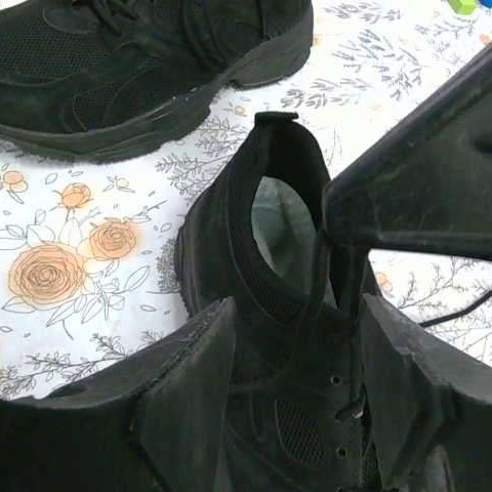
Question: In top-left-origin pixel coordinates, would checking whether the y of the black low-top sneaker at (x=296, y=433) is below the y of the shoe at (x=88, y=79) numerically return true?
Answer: no

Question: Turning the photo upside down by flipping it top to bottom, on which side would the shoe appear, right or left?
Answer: left

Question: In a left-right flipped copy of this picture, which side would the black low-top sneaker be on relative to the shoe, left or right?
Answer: left

